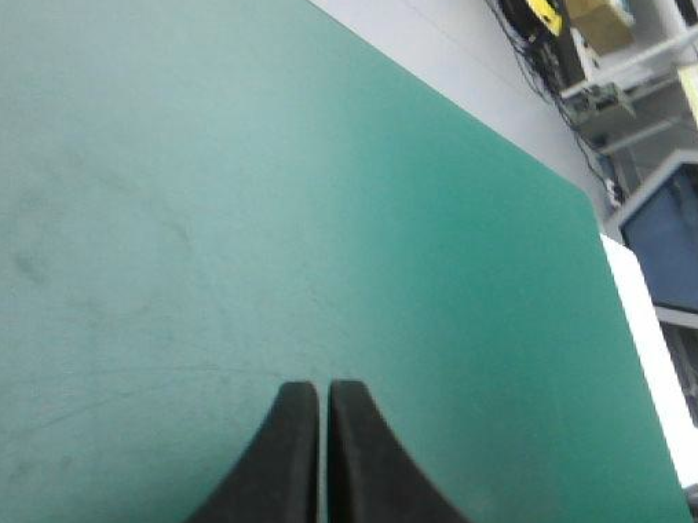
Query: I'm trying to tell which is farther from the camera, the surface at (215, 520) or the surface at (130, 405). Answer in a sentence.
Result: Depth comparison of the surface at (215, 520) and the surface at (130, 405): the farther is the surface at (130, 405).
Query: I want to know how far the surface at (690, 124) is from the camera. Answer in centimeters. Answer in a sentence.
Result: The camera's distance to the surface at (690, 124) comes out to 440.6 cm.
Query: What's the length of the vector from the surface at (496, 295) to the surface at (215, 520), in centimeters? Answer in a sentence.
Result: As the crow flies, the surface at (496, 295) to the surface at (215, 520) is 58.1 cm.
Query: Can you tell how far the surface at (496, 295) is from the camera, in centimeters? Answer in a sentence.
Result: Along the camera's viewing axis, the surface at (496, 295) is 63.7 cm out.
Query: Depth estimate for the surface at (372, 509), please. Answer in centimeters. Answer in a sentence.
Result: The camera's distance to the surface at (372, 509) comes out to 7.8 cm.
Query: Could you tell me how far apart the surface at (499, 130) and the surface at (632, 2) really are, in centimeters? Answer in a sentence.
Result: The distance from the surface at (499, 130) to the surface at (632, 2) is 209.3 cm.
